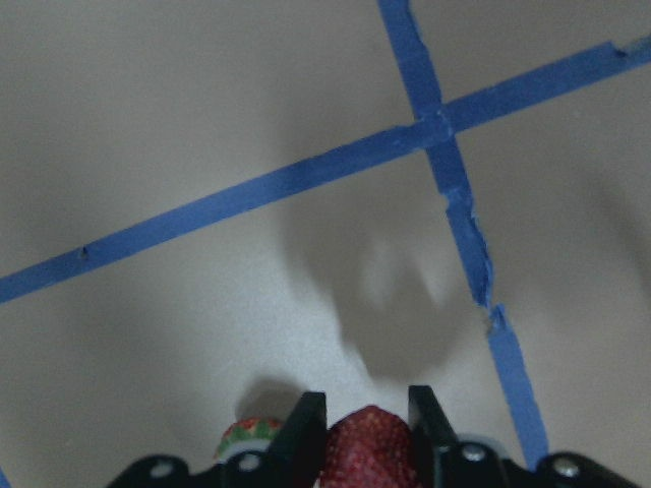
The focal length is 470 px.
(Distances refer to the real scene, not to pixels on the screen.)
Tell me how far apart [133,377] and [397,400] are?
10.7 cm

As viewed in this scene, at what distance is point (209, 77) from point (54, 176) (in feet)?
0.236

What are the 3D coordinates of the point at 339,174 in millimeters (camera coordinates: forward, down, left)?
(159, -24, -4)

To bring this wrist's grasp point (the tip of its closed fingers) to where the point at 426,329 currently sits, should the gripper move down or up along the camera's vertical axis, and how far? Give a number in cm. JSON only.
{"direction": "up", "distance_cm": 2.8}

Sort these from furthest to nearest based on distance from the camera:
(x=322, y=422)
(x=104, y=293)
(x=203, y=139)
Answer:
(x=104, y=293) > (x=203, y=139) > (x=322, y=422)

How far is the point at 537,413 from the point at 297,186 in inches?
4.63

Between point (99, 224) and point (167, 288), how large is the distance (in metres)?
0.035

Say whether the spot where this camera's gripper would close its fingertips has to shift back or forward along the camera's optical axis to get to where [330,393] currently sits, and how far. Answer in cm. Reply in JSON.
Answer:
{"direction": "forward", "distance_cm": 2.0}

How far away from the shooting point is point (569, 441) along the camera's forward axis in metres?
0.170

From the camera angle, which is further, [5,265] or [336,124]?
[5,265]

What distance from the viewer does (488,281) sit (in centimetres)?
16.0

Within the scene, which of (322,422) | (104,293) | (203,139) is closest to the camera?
(322,422)

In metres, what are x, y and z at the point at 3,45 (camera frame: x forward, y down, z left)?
(0.167, -0.071, 0.115)

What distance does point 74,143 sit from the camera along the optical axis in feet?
0.563

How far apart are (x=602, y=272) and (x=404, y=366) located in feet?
0.241

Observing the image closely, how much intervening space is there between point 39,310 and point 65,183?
2.22 inches

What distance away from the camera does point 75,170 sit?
174mm

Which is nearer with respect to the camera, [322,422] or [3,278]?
[322,422]

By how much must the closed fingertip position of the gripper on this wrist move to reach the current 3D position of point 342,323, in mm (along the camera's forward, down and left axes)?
(12, -29, 7)

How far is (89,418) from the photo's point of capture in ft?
0.666

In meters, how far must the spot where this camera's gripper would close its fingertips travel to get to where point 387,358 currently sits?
0.023

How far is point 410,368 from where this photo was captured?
6.79 inches

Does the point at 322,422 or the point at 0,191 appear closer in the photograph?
the point at 322,422

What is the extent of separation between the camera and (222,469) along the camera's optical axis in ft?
0.359

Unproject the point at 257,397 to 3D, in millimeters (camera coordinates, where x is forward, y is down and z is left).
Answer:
(186, 59, 27)

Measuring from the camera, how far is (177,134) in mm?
164

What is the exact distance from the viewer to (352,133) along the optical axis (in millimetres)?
155
